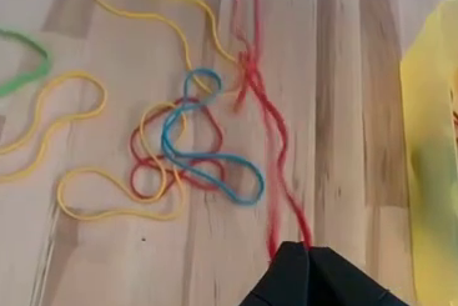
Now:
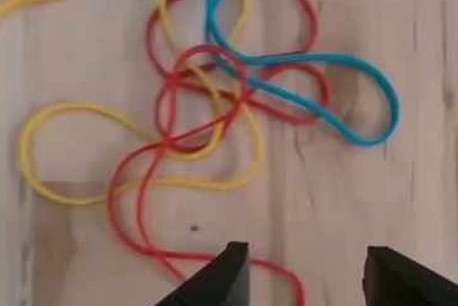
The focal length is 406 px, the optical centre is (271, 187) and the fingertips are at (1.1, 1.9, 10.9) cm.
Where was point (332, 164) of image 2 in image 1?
[224, 213]
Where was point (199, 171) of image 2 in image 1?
[150, 209]
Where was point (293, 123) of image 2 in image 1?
[204, 189]
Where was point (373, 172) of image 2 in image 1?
[248, 220]
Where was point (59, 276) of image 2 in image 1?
[66, 257]
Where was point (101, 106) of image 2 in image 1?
[103, 171]
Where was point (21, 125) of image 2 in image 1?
[60, 176]
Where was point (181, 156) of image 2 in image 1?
[142, 200]
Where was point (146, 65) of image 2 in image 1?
[129, 154]
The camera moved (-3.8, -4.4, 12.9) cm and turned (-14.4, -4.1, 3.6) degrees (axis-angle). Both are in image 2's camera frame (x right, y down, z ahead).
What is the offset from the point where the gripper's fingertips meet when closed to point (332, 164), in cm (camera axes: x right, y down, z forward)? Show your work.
Same point in image 1: (224, 213)
Lens distortion: small
Corrected for the turn = (224, 213) rotated by (14.4, 4.1, -3.6) degrees = (251, 112)
Shift in x = 251 - 332 = -81 px
Pixels from centre = 251 - 271 = -20 px
Depth = (focal length * move right - pixels from centre * move ahead) / shift = (406 * (-3.8) - (-20) * 12.9) / (-81) = (-1542.8 - (-258)) / (-81) = -1284.8 / (-81) = 15.9 cm
Right of the camera = (x - centre x) * depth / focal length = (332 - 271) * 15.9 / 406 = 2.4 cm
Down from the camera = (y - centre y) * depth / focal length = (164 - 187) * 15.9 / 406 = -0.9 cm
From the fingertips = (right, down, depth) - fingertips = (2.4, -0.9, 15.9) - (1.1, 1.9, 10.9) = (1.3, -2.8, 5.0) cm
Between the fingers? no
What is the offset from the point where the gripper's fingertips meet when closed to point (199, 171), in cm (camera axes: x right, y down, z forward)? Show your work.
Same point in image 1: (150, 209)
Lens distortion: small
Corrected for the turn = (150, 209) rotated by (14.4, 4.1, -3.6) degrees = (178, 113)
Shift in y = 113 - 171 = -58 px
Pixels from centre = 113 - 187 = -74 px
Depth = (focal length * move down - pixels from centre * move ahead) / shift = (406 * (-4.4) - (-74) * 12.9) / (-58) = (-1786.4 - (-954.6)) / (-58) = -831.8 / (-58) = 14.3 cm
Right of the camera = (x - centre x) * depth / focal length = (199 - 271) * 14.3 / 406 = -2.5 cm
Down from the camera = (y - centre y) * depth / focal length = (171 - 187) * 14.3 / 406 = -0.6 cm
From the fingertips = (right, down, depth) - fingertips = (-2.5, -0.6, 14.3) - (1.1, 1.9, 10.9) = (-3.6, -2.5, 3.4) cm
Between the fingers? no
